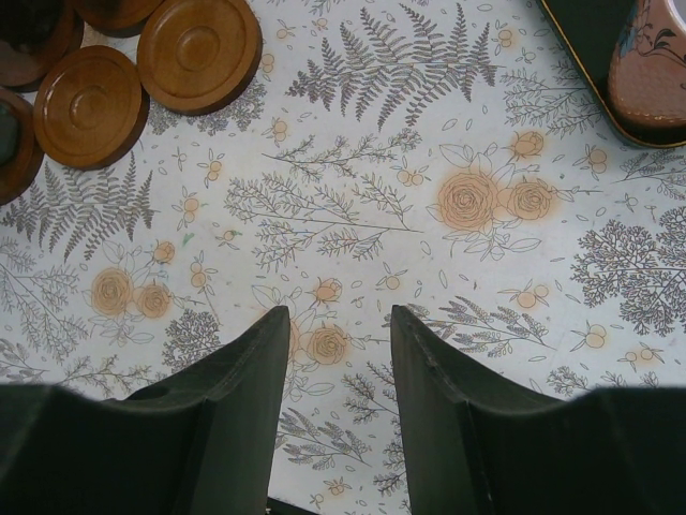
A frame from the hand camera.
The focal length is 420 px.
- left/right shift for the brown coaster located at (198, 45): 120 mm to the left
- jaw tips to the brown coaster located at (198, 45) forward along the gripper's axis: 278 mm
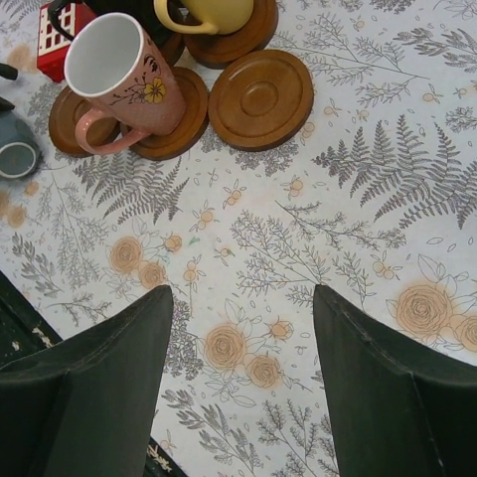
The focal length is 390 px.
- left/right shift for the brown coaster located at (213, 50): 36 mm to the left
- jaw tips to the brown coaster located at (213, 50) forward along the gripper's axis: 351 mm
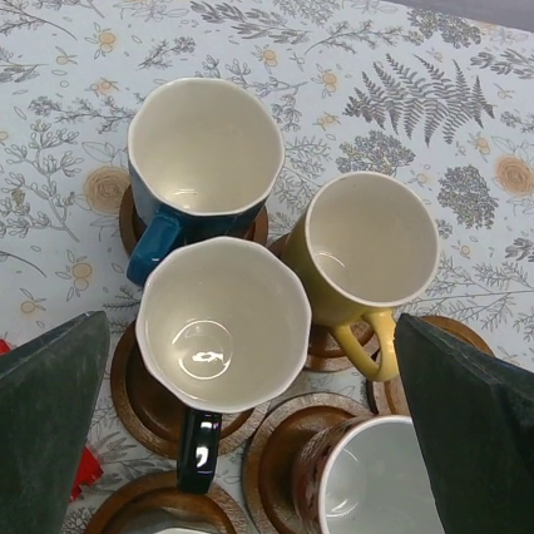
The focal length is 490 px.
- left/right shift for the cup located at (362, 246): 69 mm to the right
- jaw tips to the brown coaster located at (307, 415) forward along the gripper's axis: 55 mm
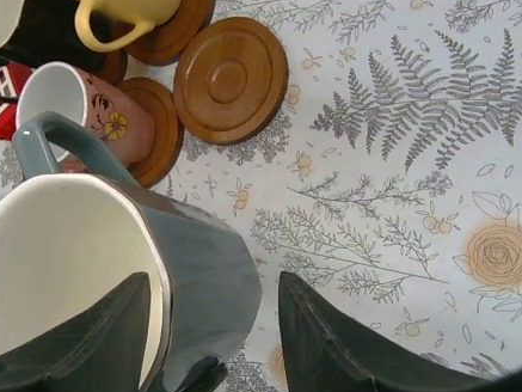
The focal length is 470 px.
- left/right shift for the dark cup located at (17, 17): 167 mm to the left
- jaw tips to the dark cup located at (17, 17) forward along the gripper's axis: 297 mm
